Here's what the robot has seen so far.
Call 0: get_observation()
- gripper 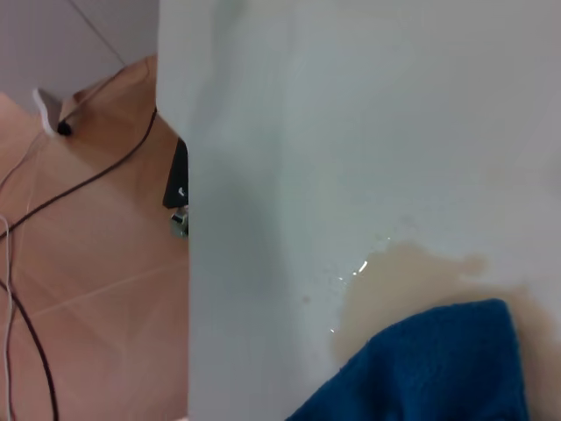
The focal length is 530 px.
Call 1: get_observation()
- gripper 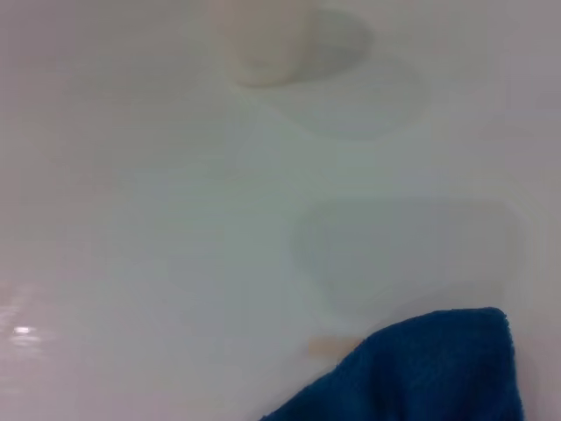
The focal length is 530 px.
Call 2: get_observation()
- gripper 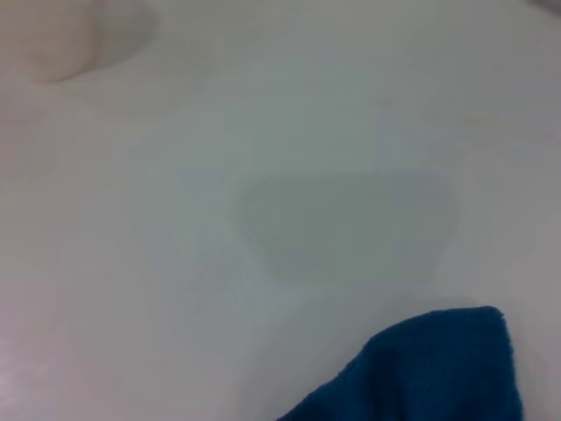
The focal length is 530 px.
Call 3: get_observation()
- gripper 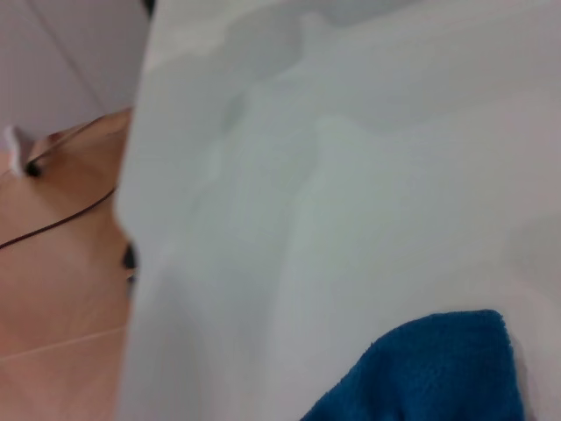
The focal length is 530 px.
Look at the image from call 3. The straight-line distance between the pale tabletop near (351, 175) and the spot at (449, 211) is 5.8 cm.
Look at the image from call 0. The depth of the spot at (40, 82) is 155.5 cm.
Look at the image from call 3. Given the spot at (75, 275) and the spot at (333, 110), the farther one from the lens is the spot at (75, 275).
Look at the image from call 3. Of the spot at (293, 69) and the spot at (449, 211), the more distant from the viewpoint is the spot at (293, 69).
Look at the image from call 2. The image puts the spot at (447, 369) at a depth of 21.2 cm.
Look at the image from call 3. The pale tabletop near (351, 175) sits 28.9 cm from the camera.
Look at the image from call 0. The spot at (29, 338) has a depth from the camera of 125.8 cm.
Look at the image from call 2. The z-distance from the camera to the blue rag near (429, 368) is 21.2 cm.
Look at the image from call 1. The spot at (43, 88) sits 31.8 cm from the camera.
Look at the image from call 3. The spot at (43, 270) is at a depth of 132.4 cm.
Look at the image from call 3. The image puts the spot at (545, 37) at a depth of 29.6 cm.
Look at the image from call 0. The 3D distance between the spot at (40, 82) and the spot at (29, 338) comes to 74.2 cm.
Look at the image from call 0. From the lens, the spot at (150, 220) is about 130.1 cm away.
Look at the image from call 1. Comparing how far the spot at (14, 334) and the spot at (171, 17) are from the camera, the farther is the spot at (171, 17).
